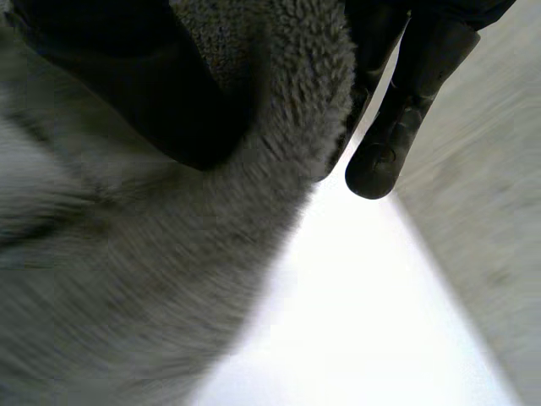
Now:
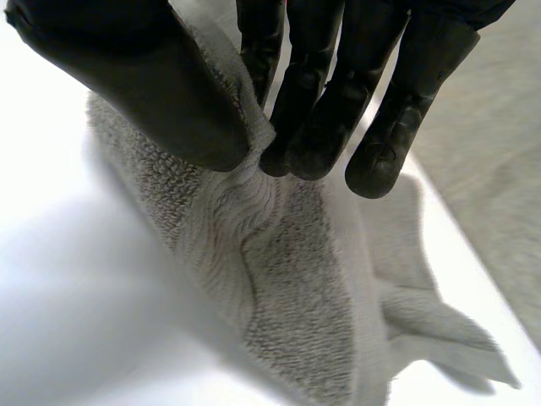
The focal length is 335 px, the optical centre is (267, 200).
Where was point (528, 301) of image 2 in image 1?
[463, 302]
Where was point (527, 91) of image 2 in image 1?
[459, 86]
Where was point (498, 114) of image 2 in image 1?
[433, 110]
